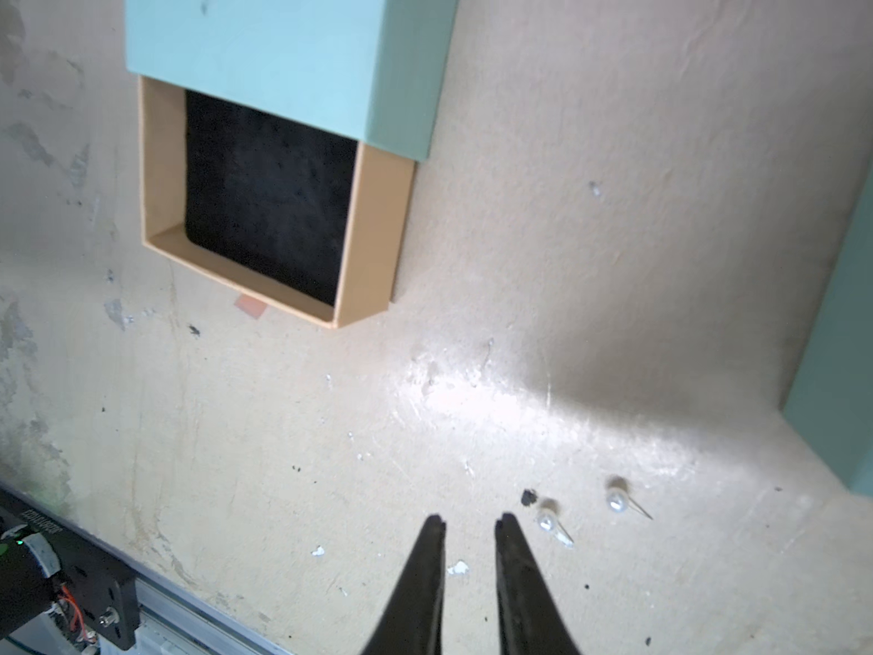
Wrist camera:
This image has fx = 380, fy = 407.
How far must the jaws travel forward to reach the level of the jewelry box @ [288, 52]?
57 mm.
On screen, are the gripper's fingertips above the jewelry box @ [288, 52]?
No.
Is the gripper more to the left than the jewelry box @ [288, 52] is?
No.
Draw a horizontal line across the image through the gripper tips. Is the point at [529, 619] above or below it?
Below.
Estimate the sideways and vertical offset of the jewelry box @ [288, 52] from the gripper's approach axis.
Left: 49 mm and up: 105 mm.
